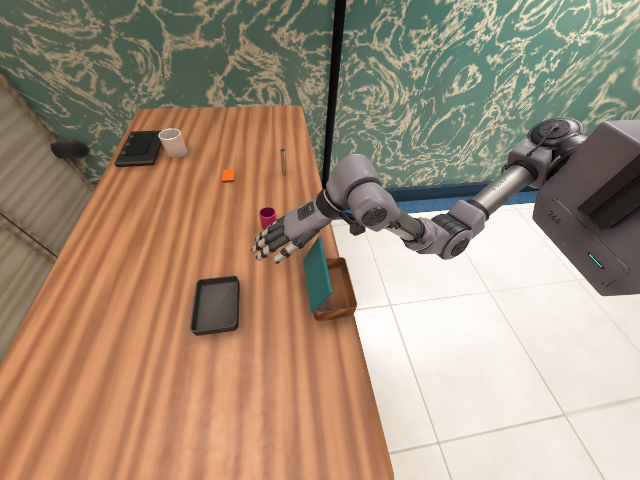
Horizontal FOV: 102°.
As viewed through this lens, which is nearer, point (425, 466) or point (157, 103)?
point (425, 466)

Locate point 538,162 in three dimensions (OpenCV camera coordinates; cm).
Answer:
(50.7, -18.0, 60.6)

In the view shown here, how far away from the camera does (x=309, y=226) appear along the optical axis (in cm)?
52.2

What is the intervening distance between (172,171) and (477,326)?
156.5cm

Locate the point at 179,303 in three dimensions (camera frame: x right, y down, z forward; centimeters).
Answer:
(-31.1, 14.1, 57.8)

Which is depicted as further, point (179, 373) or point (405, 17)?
point (405, 17)

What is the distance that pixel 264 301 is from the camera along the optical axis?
1.939 feet

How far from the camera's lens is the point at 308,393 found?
48.4 cm

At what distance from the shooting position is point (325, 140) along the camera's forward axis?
4.608 feet

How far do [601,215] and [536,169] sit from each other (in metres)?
0.178

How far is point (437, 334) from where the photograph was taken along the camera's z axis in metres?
1.336

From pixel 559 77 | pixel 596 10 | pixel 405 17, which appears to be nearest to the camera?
pixel 405 17

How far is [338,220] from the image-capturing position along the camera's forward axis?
1.789 m

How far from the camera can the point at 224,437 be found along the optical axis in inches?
17.24

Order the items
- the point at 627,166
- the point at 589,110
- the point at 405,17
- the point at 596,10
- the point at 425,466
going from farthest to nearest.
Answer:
the point at 589,110, the point at 596,10, the point at 405,17, the point at 425,466, the point at 627,166

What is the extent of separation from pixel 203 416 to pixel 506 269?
178.3 centimetres

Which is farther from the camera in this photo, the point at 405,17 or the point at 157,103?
the point at 157,103

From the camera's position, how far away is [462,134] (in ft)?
5.202

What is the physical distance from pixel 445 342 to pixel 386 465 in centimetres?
103.8

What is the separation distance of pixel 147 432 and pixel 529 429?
1435mm

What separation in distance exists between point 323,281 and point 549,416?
4.510 feet

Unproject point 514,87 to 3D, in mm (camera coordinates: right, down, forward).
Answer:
(1045, -819, 1402)

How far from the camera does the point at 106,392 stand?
1.537 ft
